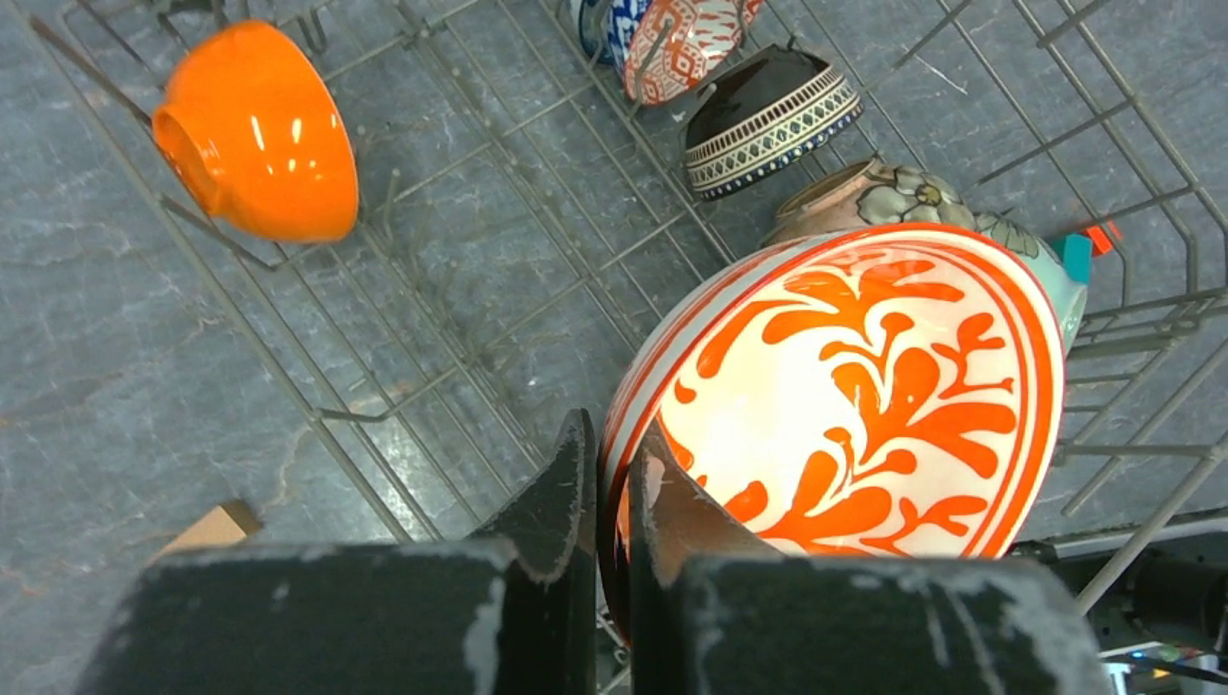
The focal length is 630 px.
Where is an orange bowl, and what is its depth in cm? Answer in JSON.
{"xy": [249, 129], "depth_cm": 29.4}
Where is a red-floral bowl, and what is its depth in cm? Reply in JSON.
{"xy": [846, 380], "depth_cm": 17.4}
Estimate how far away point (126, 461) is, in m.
0.379
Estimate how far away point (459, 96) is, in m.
0.445
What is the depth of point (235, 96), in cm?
29.3
